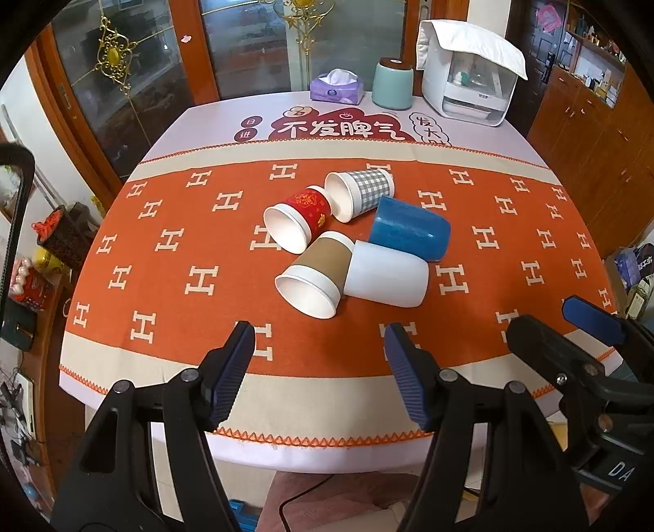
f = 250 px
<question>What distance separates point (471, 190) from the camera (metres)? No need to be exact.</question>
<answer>0.41 metres</answer>
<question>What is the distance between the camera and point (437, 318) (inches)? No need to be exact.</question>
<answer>11 inches</answer>
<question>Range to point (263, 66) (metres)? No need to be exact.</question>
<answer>0.62 metres</answer>
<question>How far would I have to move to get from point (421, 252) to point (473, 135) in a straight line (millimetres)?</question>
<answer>496 millimetres</answer>
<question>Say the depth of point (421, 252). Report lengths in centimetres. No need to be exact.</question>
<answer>30 centimetres</answer>
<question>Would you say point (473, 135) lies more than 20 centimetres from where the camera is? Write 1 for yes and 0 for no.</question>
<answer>1</answer>
